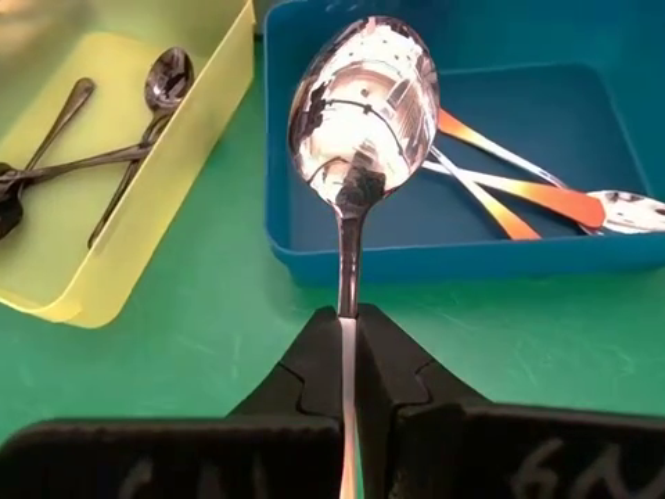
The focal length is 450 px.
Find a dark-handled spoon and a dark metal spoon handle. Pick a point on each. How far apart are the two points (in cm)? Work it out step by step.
Dark-handled spoon: pixel (166, 83), depth ~ 35.0 cm
Dark metal spoon handle: pixel (83, 88), depth ~ 37.2 cm
Gap in the image plane ~ 7.6 cm
Depth gap = 37.2 - 35.0 = 2.2 cm
Total distance = sqrt(gap in the image plane**2 + depth gap**2) = sqrt(7.6**2 + 2.2**2) = 7.9 cm
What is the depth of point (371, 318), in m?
0.096
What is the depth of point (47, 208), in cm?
33.4
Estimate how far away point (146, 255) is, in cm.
30.2
